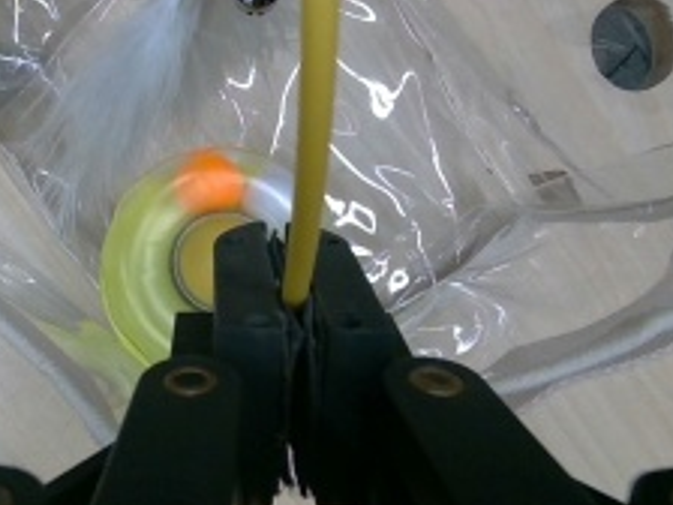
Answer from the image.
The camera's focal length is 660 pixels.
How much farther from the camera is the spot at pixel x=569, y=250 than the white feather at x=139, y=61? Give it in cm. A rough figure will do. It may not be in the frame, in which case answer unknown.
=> approximately 7 cm
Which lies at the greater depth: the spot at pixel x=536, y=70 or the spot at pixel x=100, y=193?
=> the spot at pixel x=536, y=70
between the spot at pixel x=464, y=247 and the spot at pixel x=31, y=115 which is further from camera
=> the spot at pixel x=464, y=247
